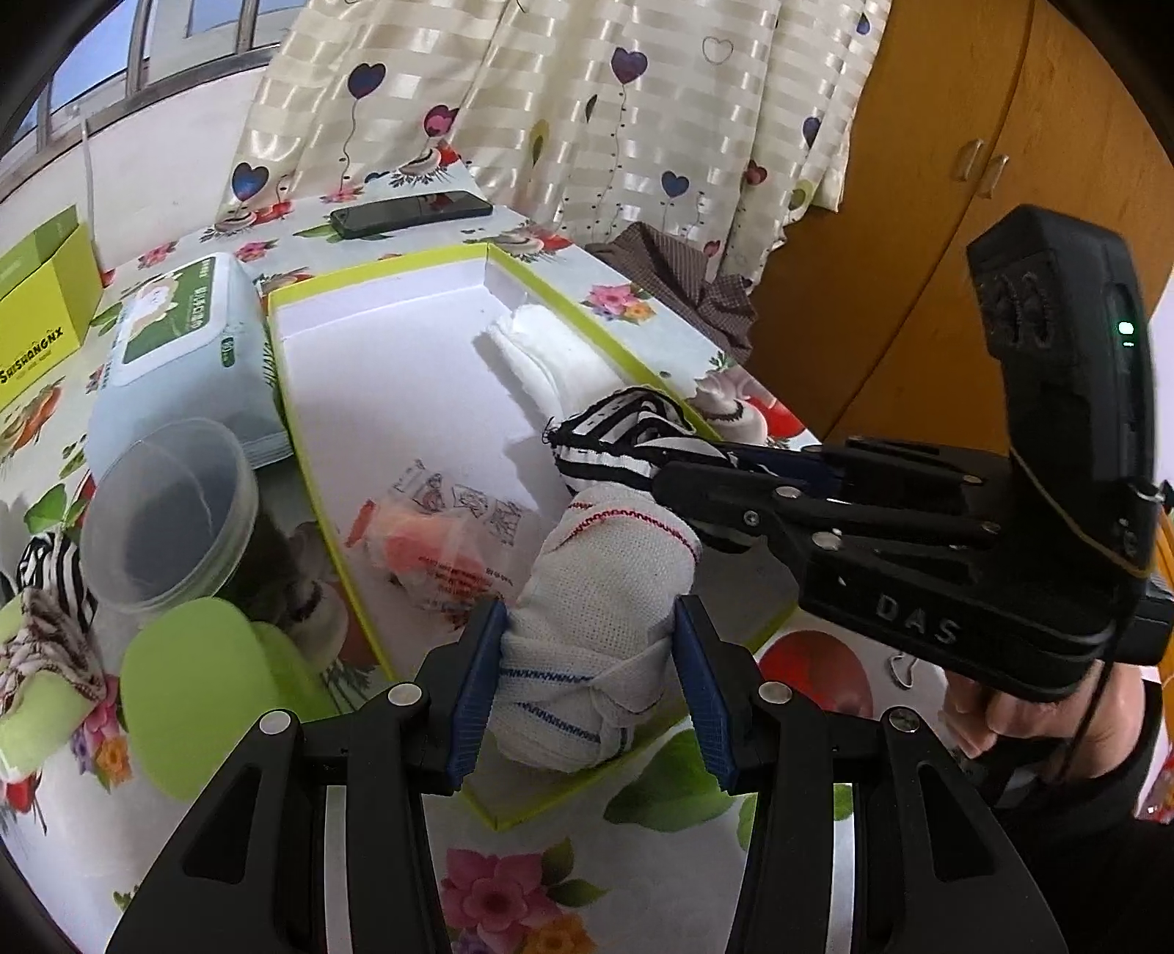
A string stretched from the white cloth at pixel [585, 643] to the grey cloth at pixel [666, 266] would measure 0.615 m.
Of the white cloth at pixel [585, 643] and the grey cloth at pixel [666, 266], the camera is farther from the grey cloth.
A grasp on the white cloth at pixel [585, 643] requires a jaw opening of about 0.040 m.
